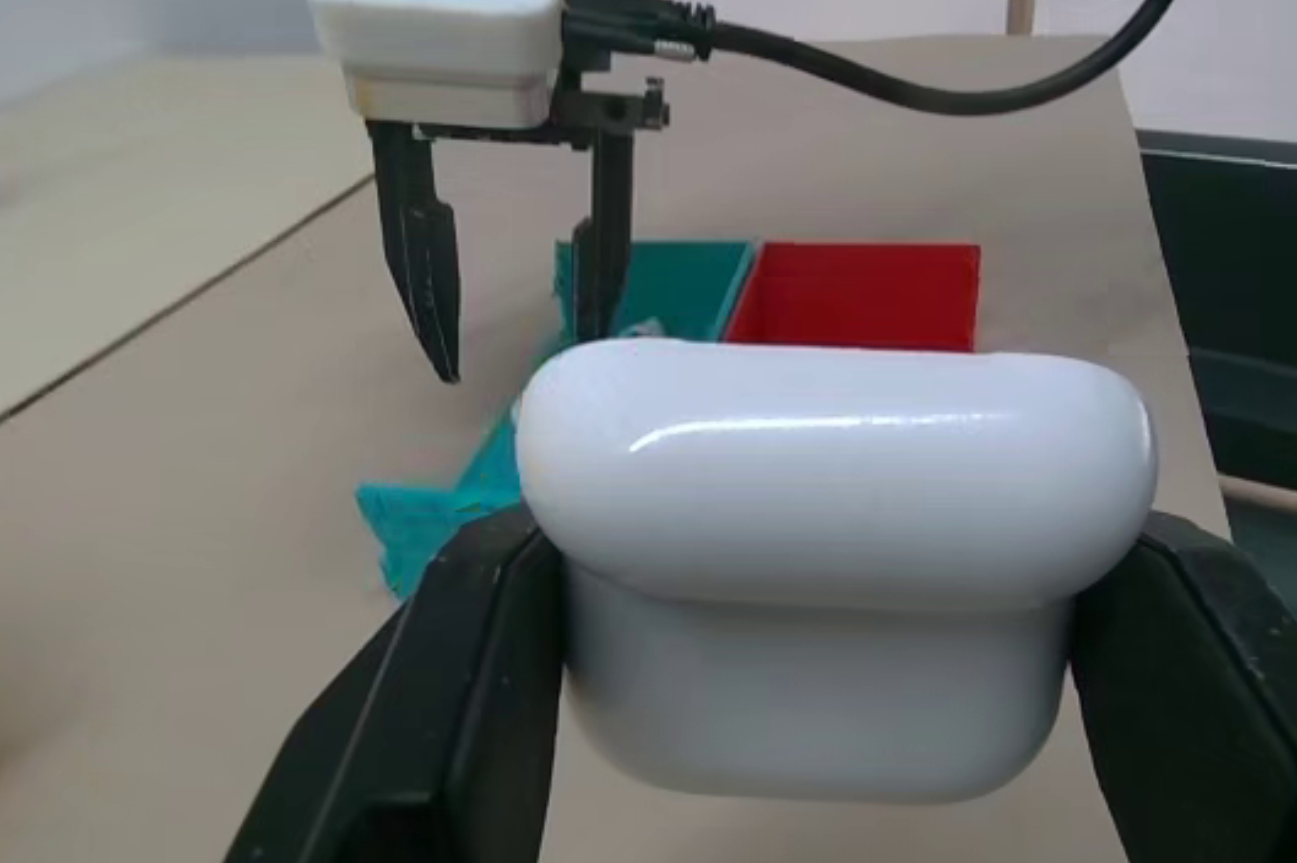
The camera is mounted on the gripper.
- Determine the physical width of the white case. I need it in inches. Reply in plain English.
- The real width of the white case is roughly 1.7 in.
